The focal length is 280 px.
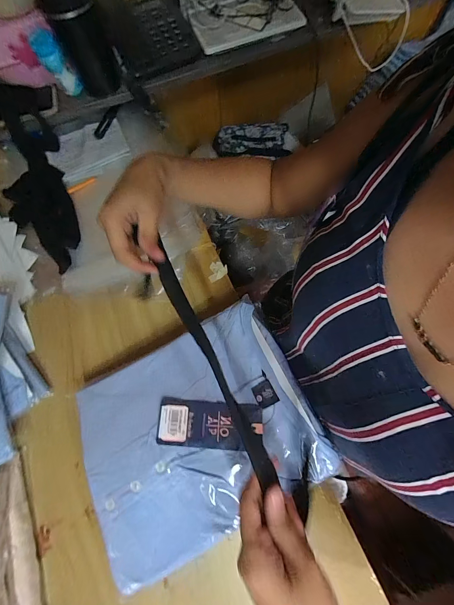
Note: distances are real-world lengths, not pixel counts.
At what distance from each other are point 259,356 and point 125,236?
21.2 cm

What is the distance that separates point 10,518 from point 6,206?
1.510 ft

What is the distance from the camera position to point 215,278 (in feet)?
1.51

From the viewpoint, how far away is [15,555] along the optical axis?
35.7 centimetres

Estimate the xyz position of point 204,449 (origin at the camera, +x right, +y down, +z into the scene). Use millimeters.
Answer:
(-26, 157, 332)

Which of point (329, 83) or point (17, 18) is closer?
point (17, 18)

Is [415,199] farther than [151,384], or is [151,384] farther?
[151,384]

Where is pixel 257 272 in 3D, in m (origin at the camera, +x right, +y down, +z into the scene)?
(0.088, -0.095, 0.814)

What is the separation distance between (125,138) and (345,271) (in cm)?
53.9

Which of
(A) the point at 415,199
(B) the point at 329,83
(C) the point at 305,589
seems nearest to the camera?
(A) the point at 415,199

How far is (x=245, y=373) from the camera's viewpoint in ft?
1.15

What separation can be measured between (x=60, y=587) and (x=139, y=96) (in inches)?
30.71

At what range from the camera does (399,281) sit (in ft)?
0.63

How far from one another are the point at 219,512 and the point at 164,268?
25.9 centimetres

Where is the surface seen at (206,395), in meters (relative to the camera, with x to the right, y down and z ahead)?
(-0.025, 0.105, 0.347)

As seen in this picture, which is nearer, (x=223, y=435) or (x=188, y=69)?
(x=223, y=435)

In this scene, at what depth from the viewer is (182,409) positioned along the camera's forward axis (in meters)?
0.35

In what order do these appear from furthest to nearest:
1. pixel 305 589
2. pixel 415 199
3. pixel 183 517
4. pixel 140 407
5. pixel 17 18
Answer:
pixel 17 18, pixel 140 407, pixel 183 517, pixel 305 589, pixel 415 199

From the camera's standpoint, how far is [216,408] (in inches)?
13.42

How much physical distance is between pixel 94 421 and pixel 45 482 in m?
0.12

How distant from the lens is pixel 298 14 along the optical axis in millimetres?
511

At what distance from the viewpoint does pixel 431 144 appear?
0.17 meters

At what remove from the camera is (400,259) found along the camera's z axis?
0.616ft
